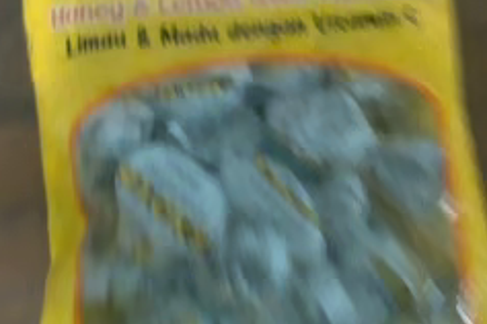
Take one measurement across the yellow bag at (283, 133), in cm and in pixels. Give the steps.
Real size ≈ 9.2 cm
Edge pixels: (42, 140), (465, 128)
Apparent size = √((465 - 42)² + (140 - 128)²) = 423 px
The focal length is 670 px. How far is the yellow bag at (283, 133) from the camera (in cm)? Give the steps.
Depth = focal length · real size / apparent size = 670 · 9.2 / 423 = 14.6 cm
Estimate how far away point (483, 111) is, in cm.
17.2
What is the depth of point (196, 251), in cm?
13.8
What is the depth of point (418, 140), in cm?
14.3
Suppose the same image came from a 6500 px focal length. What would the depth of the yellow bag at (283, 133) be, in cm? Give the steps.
Depth = focal length · real size / apparent size = 6500 · 9.2 / 423 = 141.4 cm
